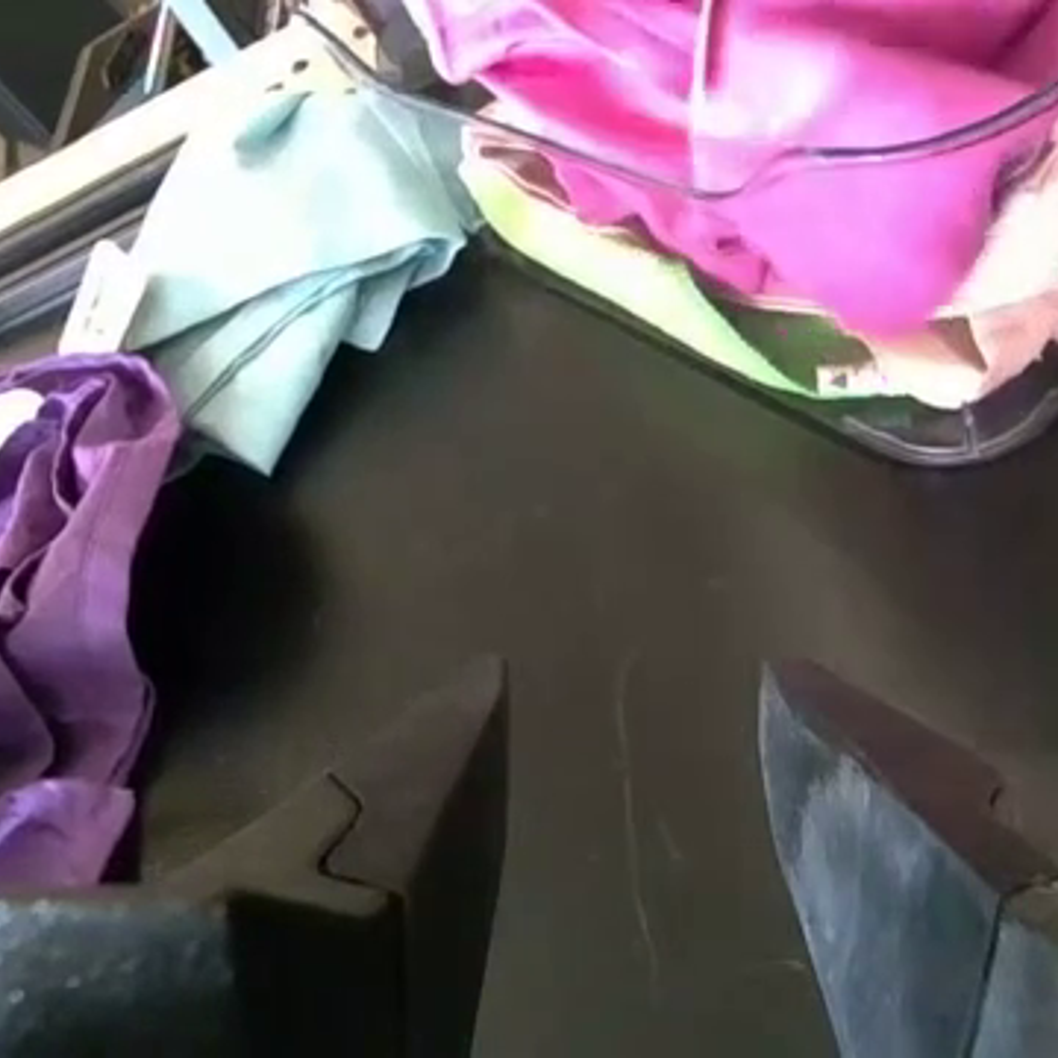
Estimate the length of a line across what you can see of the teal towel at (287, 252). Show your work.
Actual size ≈ 10.3 cm
Edges: (179, 157), (384, 337)
Apparent size = sqrt((384 - 179)^2 + (337 - 157)^2) = 273 px
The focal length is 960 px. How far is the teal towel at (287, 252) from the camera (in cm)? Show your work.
Distance = focal length * actual size / apparent size = 960 * 10.3 / 273 = 36.2 cm
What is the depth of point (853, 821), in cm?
8.0
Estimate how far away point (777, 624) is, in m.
0.23
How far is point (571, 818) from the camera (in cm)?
22.6
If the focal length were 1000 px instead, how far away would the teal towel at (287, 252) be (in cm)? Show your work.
Distance = focal length * actual size / apparent size = 1000 * 10.3 / 273 = 37.7 cm
